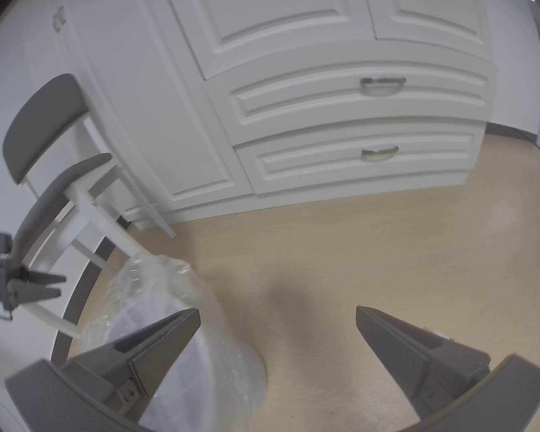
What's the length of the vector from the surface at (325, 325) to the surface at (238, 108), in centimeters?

53.1 cm

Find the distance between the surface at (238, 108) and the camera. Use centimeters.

37.5 cm

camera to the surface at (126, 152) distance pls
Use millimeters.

486 mm

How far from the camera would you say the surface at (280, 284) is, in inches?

16.1 in

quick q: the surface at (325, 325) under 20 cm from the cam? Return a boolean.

false

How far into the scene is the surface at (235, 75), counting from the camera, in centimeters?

31.8 cm

